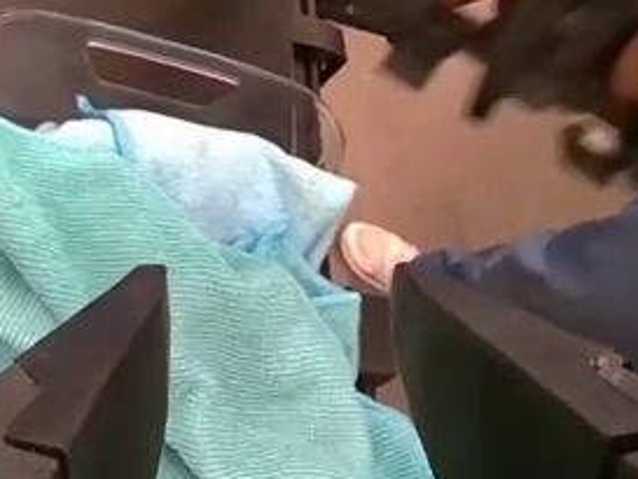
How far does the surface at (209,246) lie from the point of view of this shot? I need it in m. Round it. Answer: 0.23
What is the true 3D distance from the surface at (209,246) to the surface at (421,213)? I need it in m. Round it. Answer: 1.45
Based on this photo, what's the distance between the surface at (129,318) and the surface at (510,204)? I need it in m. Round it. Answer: 1.78
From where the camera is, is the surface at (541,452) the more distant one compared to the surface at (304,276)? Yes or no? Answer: no
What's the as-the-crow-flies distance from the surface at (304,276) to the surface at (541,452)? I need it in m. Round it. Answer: 0.24
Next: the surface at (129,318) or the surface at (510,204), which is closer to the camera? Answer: surface at (129,318)
